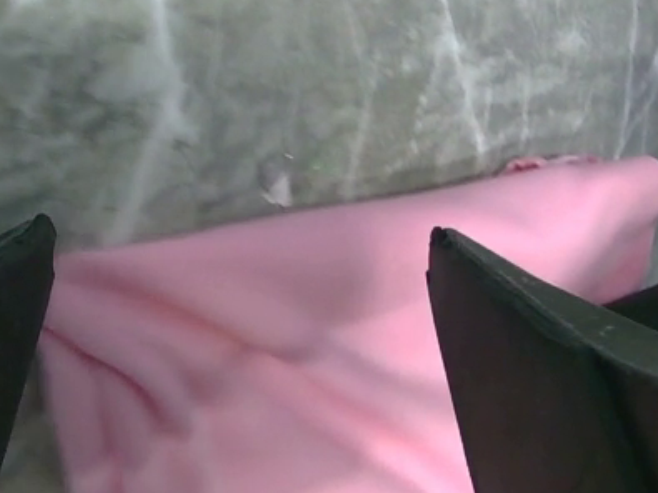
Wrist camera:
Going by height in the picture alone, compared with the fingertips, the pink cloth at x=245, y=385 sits lower.
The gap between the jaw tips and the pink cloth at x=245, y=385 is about 6 centimetres.
